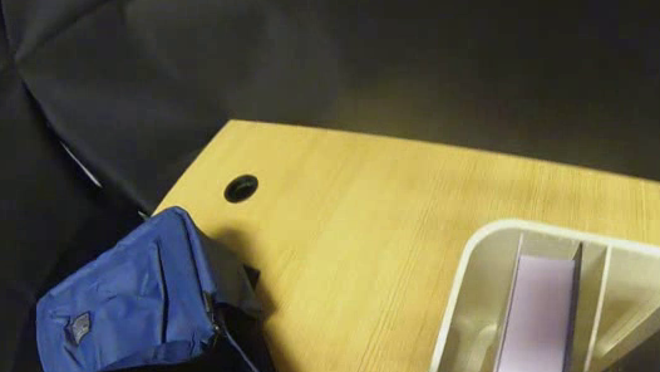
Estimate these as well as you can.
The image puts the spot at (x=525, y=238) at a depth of 213 mm.
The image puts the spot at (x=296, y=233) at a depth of 489 mm.
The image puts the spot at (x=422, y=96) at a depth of 447 mm.
